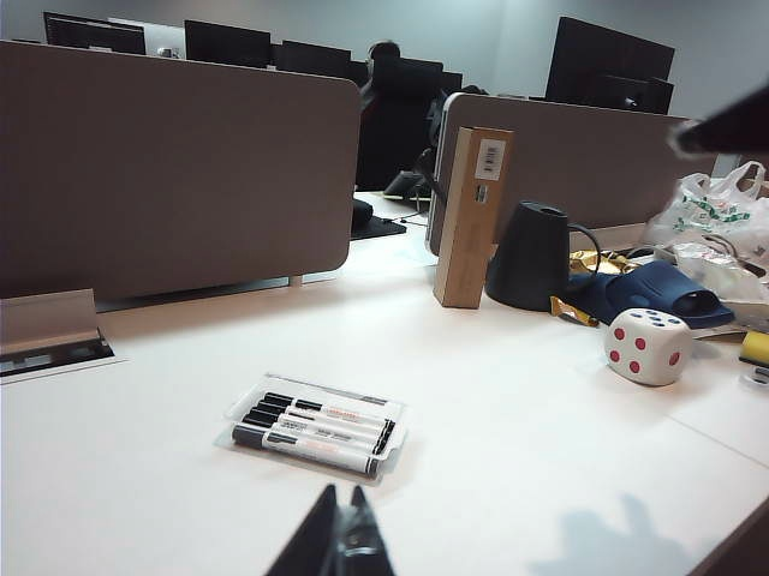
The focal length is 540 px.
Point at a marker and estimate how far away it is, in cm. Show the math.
Position in the image: (260, 438)
Edges: (234, 430), (377, 465)
Size in pixels = sqrt((377 - 234)^2 + (465 - 430)^2) = 147 px
Real size: about 14.3 cm
Depth = focal length * real size / size in pixels = 540 * 14.3 / 147 = 52.5 cm
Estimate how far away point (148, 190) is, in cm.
73.2
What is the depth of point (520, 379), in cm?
71.1
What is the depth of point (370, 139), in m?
2.394
